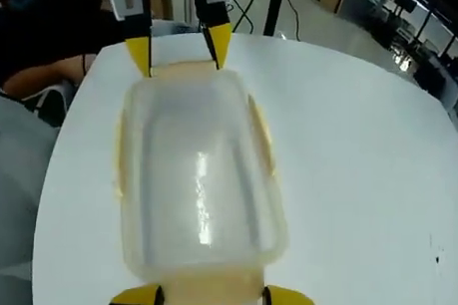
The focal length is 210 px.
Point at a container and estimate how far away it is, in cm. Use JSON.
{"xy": [200, 184], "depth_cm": 19.0}
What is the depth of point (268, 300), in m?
0.088
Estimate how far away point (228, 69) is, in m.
0.293
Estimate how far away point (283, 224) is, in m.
0.199
